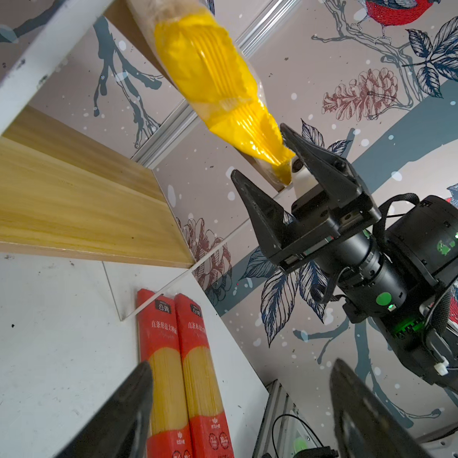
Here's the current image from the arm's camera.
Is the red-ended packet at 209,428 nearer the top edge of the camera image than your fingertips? no
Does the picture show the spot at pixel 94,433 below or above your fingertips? below
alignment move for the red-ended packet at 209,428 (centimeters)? 4.5 cm left / 35.7 cm down
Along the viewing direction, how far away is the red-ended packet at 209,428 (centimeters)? 39.9 cm
